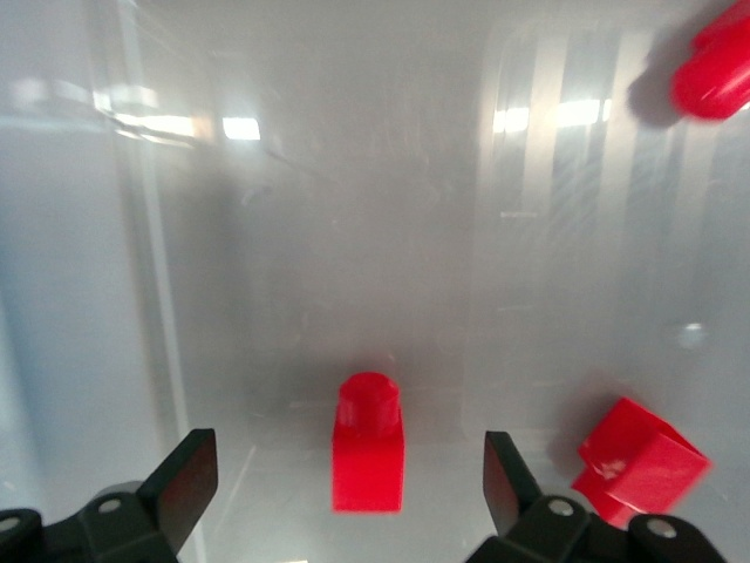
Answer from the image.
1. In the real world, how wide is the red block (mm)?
31 millimetres
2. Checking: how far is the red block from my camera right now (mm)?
191 millimetres
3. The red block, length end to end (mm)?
60 millimetres
